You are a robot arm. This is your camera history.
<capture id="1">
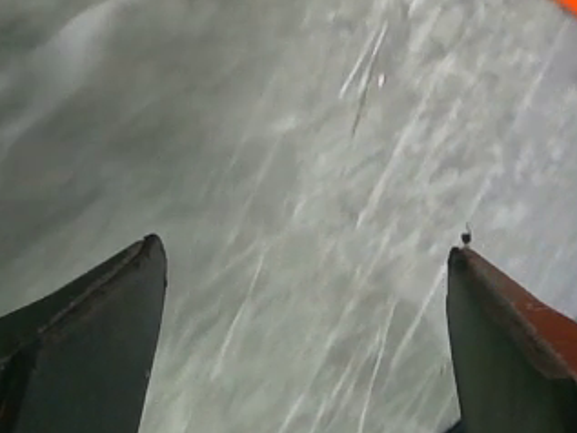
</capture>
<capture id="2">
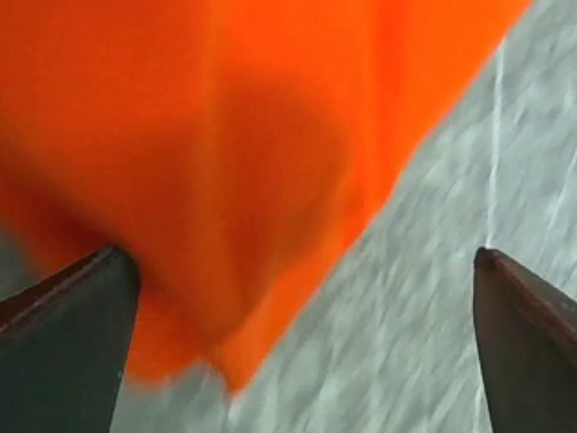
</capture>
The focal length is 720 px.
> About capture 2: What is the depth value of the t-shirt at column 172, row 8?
16.2 centimetres
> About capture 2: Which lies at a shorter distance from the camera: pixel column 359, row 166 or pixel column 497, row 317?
Pixel column 497, row 317
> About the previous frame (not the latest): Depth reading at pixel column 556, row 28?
34.7 centimetres
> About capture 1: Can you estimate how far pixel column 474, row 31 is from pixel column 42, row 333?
23.0 centimetres
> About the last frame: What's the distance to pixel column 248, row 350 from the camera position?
20.0 centimetres
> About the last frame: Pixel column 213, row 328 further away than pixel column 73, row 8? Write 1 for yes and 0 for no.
1
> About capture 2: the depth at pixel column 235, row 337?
19.2 centimetres
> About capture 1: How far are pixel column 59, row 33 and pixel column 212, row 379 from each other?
13.5 centimetres
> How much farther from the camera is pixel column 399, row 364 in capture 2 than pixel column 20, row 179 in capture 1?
13.1 centimetres
